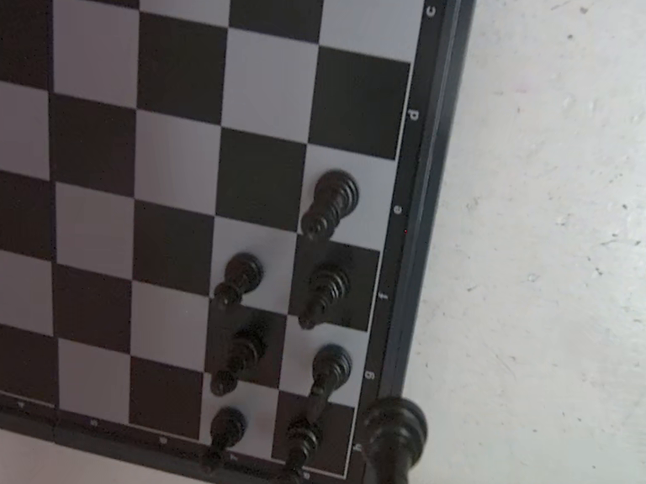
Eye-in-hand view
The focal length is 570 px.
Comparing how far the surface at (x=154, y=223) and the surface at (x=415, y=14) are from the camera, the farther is the surface at (x=154, y=223).
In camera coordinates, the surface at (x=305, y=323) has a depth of 0.177m.
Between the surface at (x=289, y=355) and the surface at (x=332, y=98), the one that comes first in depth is the surface at (x=332, y=98).
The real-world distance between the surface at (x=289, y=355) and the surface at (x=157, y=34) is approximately 0.104m.
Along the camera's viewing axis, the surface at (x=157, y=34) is 0.172m out.
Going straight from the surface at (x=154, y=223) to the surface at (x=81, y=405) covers 0.078m.
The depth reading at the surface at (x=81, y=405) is 0.224m.
